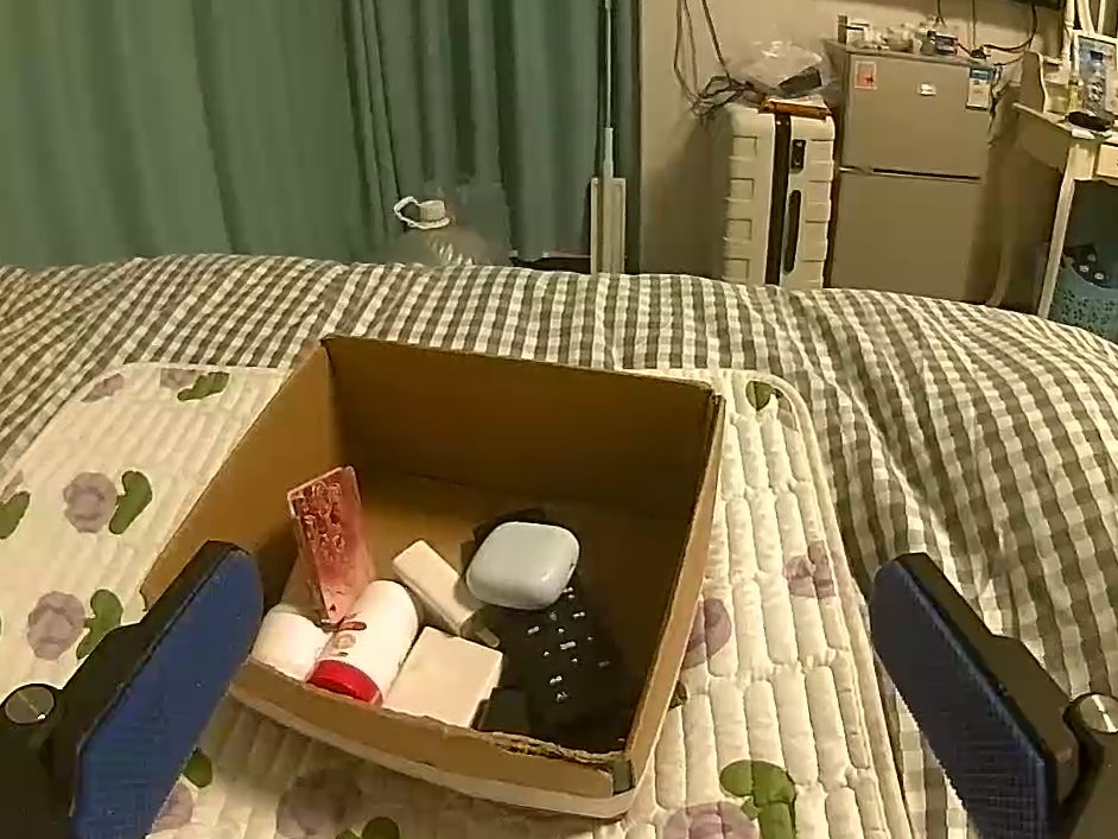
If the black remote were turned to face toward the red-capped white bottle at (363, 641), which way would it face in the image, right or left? left
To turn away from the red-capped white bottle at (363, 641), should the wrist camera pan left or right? right
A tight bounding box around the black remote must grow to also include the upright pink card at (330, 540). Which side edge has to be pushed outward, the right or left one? left
